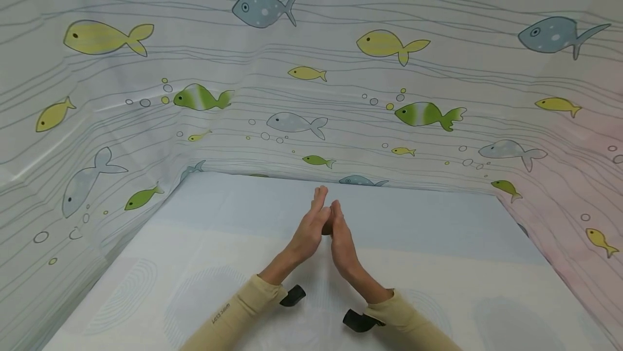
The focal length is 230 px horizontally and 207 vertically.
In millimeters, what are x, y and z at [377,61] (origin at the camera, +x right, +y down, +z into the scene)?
(137, -284, 509)

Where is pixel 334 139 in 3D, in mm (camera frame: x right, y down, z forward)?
(53, -114, 658)

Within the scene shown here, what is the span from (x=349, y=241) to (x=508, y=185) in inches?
24.35

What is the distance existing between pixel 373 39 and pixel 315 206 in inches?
16.06

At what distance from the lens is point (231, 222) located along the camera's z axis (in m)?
0.59

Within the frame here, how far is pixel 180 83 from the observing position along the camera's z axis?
53.1 cm

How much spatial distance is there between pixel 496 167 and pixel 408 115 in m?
0.35

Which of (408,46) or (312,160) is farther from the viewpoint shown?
(312,160)

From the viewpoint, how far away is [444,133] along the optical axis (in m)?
0.62

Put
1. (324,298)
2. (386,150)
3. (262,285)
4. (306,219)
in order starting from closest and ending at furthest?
(262,285) < (306,219) < (324,298) < (386,150)

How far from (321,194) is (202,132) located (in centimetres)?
40.7

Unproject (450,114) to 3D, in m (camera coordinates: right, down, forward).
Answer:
(0.343, -0.174, 0.581)

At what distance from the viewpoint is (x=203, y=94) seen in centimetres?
56.5

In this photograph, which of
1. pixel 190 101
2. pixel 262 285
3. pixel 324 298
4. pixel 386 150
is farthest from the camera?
pixel 386 150

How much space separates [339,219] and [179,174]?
0.51 meters

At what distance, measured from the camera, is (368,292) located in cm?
37.3

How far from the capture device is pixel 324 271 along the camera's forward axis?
496 millimetres

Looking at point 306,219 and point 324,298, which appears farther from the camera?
point 324,298

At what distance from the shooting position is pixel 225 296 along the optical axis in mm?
445

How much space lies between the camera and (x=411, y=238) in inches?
63.11

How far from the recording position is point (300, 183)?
2.526 ft

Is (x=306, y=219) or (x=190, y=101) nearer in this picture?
(x=306, y=219)

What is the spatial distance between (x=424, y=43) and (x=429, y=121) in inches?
7.96
